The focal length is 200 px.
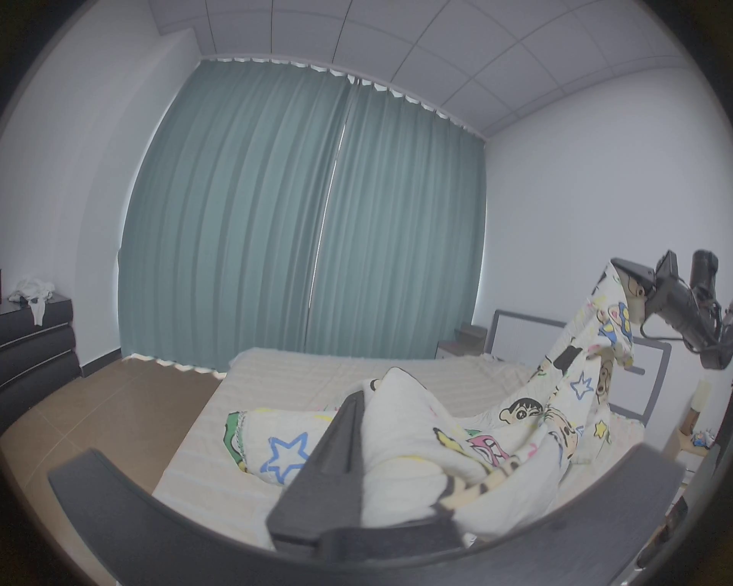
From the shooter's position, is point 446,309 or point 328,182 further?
point 446,309

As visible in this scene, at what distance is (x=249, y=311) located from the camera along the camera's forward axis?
1341 millimetres

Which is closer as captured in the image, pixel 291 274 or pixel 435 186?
pixel 291 274

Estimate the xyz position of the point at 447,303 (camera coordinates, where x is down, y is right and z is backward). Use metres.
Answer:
(0.106, 0.806, -1.872)

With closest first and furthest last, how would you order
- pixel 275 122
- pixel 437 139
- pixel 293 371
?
pixel 293 371 < pixel 275 122 < pixel 437 139

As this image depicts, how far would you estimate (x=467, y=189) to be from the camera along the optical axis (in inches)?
71.21

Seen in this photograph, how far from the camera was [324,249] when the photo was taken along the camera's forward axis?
4.772 ft

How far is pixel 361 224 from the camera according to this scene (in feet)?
5.02

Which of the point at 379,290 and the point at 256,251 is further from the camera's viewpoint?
the point at 379,290

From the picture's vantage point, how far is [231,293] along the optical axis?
1.30 meters

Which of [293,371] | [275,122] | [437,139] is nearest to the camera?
[293,371]

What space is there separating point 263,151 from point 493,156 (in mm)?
2375

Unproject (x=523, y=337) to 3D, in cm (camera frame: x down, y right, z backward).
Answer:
(36.3, 130.0, -134.5)

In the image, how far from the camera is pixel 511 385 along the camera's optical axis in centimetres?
95.9

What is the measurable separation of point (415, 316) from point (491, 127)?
2.36 meters

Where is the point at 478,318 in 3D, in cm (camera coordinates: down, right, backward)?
(26.6, 117.0, -187.4)

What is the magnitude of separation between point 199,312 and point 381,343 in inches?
59.85

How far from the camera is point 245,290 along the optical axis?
1.32m

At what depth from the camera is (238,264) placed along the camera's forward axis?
50.93 inches

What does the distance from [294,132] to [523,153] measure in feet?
7.07

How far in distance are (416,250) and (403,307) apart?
51.5cm

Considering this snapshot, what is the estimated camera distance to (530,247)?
4.520 feet

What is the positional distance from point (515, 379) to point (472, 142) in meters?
2.46
